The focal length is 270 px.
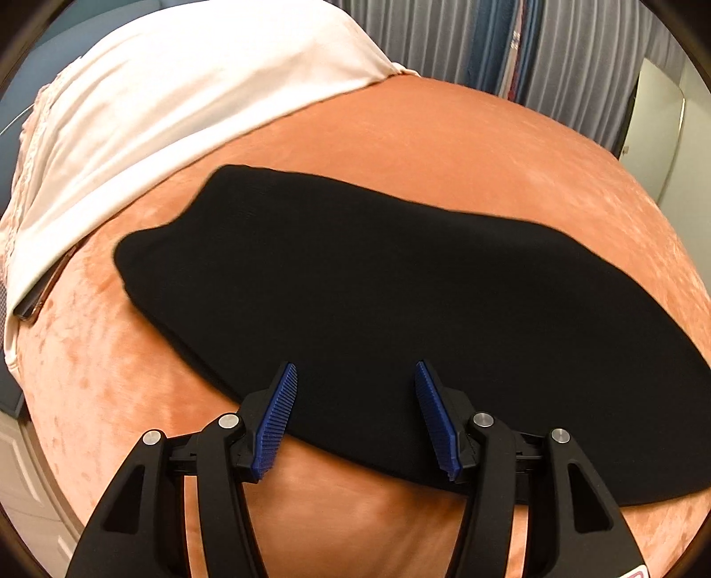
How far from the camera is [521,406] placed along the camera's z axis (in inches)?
4.80

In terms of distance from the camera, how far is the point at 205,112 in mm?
361

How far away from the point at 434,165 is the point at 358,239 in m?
0.219

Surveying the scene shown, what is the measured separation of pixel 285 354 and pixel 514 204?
0.995 ft

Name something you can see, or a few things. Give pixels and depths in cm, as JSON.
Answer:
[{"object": "orange bed cover", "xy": [445, 146], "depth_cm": 37.2}, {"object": "black pants", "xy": [377, 303], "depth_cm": 15.9}, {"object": "white pillow", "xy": [156, 115], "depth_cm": 30.4}]

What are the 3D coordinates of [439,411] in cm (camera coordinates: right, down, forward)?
(2.8, 3.8, 8.4)

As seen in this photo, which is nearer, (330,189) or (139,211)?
(330,189)

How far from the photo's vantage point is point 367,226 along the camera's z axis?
186mm

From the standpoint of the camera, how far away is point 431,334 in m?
0.147

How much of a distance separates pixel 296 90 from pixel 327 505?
0.711 m

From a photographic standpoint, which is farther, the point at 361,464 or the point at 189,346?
the point at 189,346

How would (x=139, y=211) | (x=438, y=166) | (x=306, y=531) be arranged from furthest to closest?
(x=438, y=166) > (x=139, y=211) > (x=306, y=531)

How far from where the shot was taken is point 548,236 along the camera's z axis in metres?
0.188

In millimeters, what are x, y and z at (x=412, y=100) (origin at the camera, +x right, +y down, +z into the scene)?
(149, -534, 596)

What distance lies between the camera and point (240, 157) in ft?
1.070

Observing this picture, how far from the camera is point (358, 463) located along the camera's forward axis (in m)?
0.115

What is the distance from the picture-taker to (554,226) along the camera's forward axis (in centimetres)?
26.3

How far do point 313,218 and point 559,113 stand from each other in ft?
6.868
